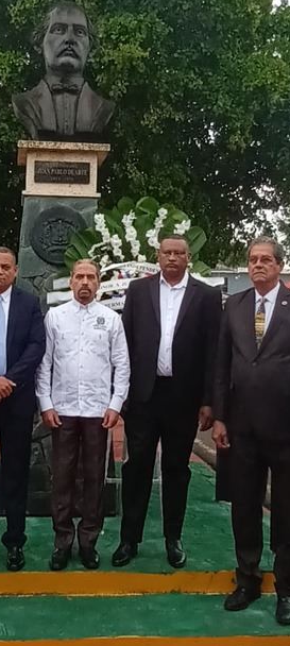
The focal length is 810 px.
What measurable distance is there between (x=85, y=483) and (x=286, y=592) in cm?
110

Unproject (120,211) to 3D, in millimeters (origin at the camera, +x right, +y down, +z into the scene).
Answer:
(-174, -785, 5684)

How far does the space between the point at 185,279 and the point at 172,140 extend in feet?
27.5

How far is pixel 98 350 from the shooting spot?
4.20m

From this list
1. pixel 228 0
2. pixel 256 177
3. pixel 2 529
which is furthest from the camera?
pixel 256 177

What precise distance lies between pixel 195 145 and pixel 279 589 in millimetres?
10042

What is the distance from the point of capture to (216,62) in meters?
12.1

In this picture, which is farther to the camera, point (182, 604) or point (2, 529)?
point (2, 529)

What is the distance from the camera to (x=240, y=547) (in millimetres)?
4065

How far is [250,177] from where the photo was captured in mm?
14092

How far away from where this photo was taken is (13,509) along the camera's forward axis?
419 centimetres

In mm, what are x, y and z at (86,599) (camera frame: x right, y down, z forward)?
(-289, 1340, 4016)

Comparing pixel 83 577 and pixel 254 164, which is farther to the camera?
pixel 254 164

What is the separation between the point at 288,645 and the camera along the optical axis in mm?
3711

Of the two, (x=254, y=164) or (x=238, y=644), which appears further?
(x=254, y=164)

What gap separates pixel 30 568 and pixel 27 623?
0.51m

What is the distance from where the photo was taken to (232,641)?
12.0 ft

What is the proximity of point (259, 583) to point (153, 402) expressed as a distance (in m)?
1.02

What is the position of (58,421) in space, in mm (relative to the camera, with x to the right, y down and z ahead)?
(-443, 499, 4164)

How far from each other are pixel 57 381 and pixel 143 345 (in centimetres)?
49

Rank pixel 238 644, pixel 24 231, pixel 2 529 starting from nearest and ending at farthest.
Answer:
pixel 238 644 → pixel 2 529 → pixel 24 231

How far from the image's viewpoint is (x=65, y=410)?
13.7ft

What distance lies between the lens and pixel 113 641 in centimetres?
355
